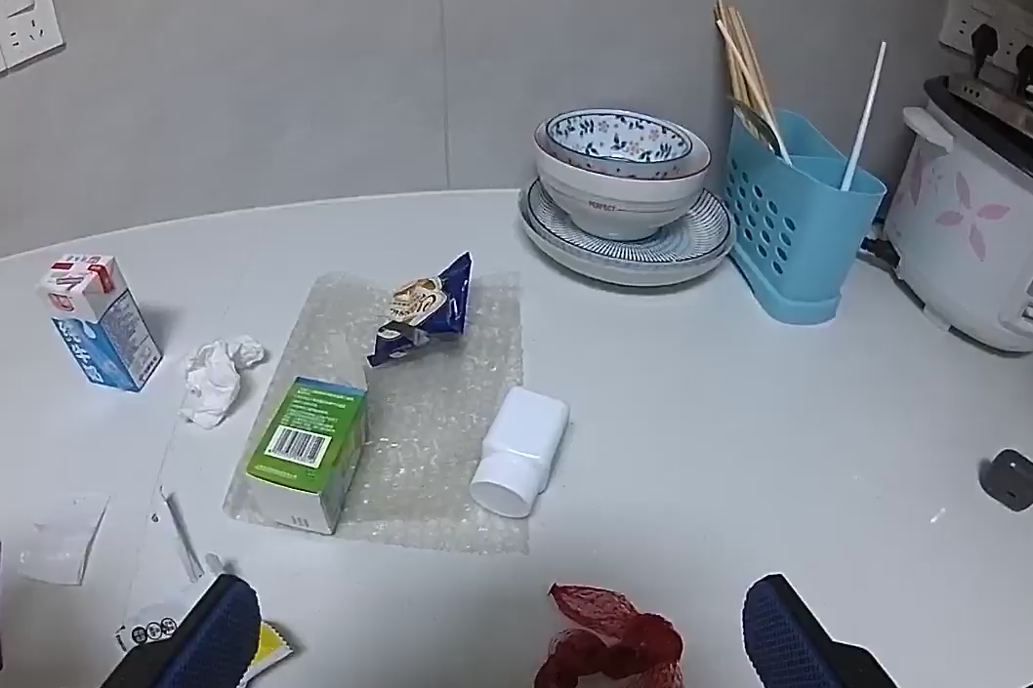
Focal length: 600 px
[request] Is the white bottle @ [521, 439] more than 27 mm wide, edge to edge?
[reply] yes
[request] From the camera's point of view, which is nearer: the plate @ [679, 263] or the white bottle @ [521, 439]?
[reply] the white bottle
